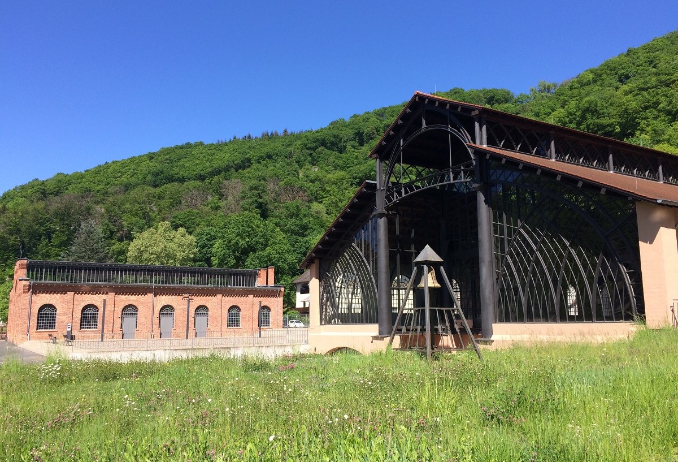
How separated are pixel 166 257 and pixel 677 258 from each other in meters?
61.7

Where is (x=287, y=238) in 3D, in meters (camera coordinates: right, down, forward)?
(-7.29, 1.05, 70.62)

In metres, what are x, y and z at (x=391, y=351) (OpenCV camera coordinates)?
(1.49, 3.43, 14.11)

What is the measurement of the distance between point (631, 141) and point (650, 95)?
20.1 feet

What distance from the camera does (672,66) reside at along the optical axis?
151ft

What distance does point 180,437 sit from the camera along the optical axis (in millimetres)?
5738

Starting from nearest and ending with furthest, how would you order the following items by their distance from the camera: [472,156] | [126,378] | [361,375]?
[361,375] → [126,378] → [472,156]

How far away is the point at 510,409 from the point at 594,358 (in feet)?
13.4

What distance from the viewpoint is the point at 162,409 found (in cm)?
771

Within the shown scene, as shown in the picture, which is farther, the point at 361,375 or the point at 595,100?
the point at 595,100

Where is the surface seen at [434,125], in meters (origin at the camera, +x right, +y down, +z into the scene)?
(3.54, -3.91, 18.42)

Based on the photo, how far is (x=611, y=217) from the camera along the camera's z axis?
13320 mm

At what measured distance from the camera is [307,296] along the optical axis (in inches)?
2731

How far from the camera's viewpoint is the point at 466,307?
859 inches

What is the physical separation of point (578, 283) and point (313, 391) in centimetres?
922

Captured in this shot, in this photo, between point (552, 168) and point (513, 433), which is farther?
point (552, 168)

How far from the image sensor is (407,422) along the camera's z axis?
19.4 feet

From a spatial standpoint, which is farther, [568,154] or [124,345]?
[124,345]

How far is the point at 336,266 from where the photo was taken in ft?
83.0

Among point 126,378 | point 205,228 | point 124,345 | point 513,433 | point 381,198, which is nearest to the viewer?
point 513,433

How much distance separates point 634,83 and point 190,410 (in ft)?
170

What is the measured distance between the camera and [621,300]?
43.2ft

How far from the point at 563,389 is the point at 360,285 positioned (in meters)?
16.4
